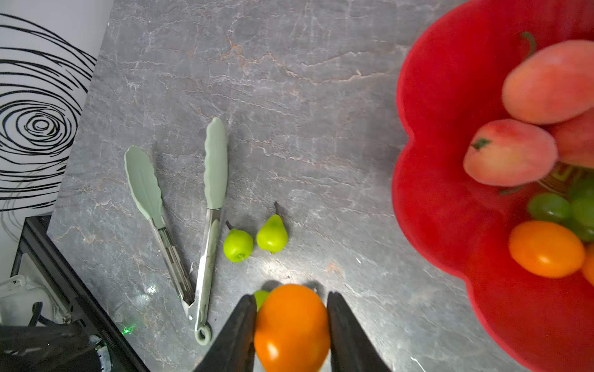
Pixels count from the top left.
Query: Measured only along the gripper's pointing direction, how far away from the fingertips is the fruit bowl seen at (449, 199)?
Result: 3.0 in
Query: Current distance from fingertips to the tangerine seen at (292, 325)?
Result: 0.7 in
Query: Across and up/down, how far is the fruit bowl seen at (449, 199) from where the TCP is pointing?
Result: right: 4.7 in; up: 0.3 in
